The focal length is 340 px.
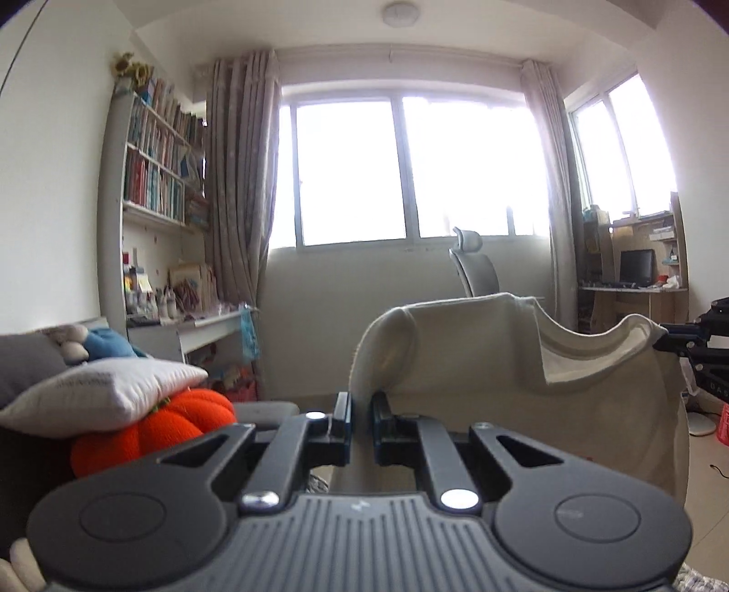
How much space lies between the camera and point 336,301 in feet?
7.268

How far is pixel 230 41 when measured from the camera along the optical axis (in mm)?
1567

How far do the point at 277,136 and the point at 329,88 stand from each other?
566 millimetres

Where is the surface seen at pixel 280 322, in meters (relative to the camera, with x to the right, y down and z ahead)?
(-0.519, 0.012, 2.202)

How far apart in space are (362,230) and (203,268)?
1054 millimetres

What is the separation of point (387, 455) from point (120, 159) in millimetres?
1519

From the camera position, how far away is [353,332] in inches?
88.23

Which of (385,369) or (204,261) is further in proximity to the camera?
(204,261)

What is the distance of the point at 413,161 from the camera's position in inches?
86.38

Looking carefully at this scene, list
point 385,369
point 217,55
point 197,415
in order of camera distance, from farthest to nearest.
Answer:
point 217,55 → point 197,415 → point 385,369

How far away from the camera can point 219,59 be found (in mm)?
1722

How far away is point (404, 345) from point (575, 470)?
0.300 feet

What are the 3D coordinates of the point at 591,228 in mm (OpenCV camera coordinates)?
(1783, -708, 2110)

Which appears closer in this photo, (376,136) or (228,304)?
(228,304)

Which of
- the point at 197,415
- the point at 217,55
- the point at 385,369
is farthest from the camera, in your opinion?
the point at 217,55

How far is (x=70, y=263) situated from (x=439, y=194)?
7.211 feet

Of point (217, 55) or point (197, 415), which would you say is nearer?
point (197, 415)

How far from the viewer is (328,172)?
2.166m

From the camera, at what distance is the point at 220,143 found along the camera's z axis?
72.48 inches

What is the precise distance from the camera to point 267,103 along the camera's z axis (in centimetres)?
181.8

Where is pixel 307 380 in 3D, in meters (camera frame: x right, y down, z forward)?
(-0.348, 0.400, 2.252)

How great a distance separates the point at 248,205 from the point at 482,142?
1746mm

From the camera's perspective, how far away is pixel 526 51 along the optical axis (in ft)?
5.758
